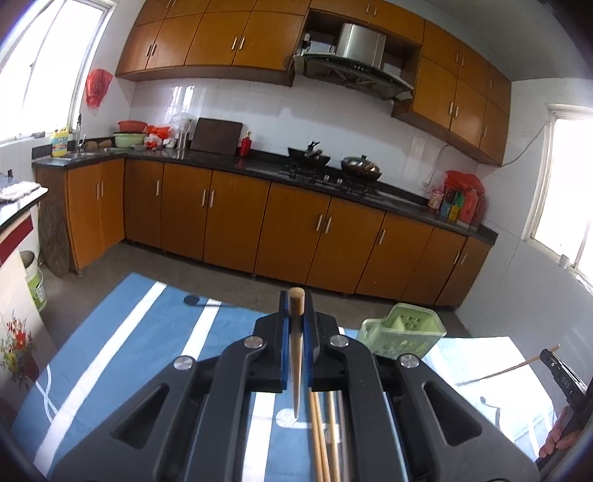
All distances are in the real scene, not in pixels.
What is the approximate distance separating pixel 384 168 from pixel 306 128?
0.768 m

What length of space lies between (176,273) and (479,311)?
2512mm

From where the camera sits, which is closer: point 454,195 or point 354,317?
point 354,317

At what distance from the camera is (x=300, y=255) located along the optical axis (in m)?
1.549

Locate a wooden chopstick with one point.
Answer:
[296,356]

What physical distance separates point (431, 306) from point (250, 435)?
208.2 cm

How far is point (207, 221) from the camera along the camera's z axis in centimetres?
145.9

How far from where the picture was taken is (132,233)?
151.3cm

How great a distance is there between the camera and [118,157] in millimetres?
1196

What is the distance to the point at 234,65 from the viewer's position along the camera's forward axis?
121.2 cm

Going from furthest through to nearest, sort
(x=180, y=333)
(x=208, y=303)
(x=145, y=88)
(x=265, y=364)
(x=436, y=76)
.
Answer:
(x=145, y=88) > (x=436, y=76) > (x=208, y=303) > (x=180, y=333) > (x=265, y=364)

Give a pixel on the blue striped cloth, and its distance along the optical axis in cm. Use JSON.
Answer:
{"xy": [148, 334], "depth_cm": 31.5}

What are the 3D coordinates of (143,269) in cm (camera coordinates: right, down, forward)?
(-109.3, 19.7, 136.8)

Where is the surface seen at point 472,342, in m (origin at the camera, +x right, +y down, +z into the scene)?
(0.536, 0.305, 0.483)

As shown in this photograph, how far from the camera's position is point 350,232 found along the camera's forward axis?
1.472 meters

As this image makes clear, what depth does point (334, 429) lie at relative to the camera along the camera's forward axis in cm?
24.8

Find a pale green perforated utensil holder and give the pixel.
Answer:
[402, 330]

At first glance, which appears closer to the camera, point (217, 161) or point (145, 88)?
point (217, 161)

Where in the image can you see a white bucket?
(35,282)

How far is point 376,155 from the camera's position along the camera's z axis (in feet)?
5.919

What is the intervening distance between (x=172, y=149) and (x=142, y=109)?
0.782 metres
